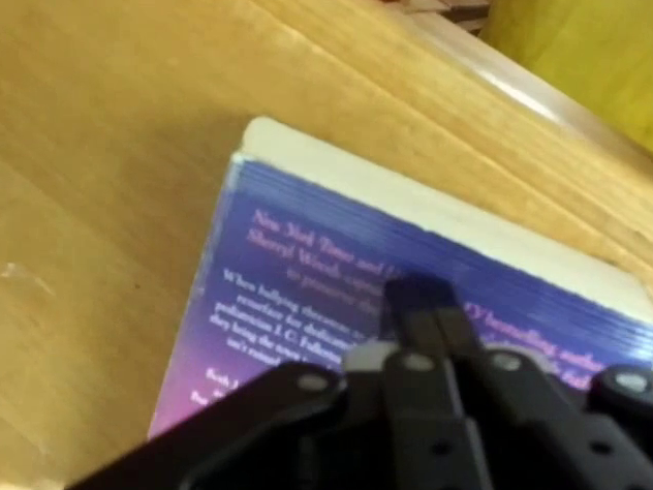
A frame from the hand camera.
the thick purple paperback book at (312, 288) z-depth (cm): 18.1
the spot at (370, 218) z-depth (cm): 17.2
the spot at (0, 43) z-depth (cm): 22.2
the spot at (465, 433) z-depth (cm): 10.1
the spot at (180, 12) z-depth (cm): 20.2
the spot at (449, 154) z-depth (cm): 19.2
